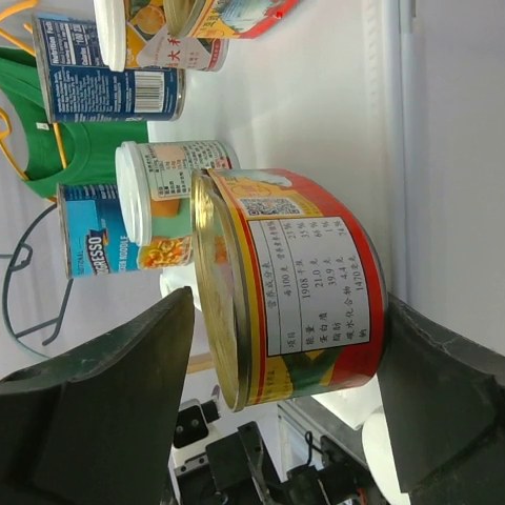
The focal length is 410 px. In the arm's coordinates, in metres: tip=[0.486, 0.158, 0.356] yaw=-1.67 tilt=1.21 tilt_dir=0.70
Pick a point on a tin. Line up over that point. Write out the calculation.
Tin: pixel (190, 18)
Spot straight below the gripper: (354, 288)
Offset right in the picture ≈ -0.060 m
Offset up in the picture ≈ 0.113 m
Picture right, in the arm's axes = (cos(yaw), sin(yaw)) = (cos(-1.67), sin(-1.67)) = (-0.099, -0.995)
Picture up, in the arm's axes = (-sin(yaw), cos(yaw)) = (0.995, -0.099)
Move = offset right × picture right + offset up × picture up = -0.060 × (-0.099, -0.995) + 0.113 × (0.995, -0.099) = (0.118, 0.049) m
Goal = tip + move = (0.486, 0.158) + (0.118, 0.049) = (0.604, 0.207) m
Distance to move = √(0.118² + 0.049²) = 0.128 m
Lined up before moving (within 0.02 m)? 0.128 ≥ 0.02, so no
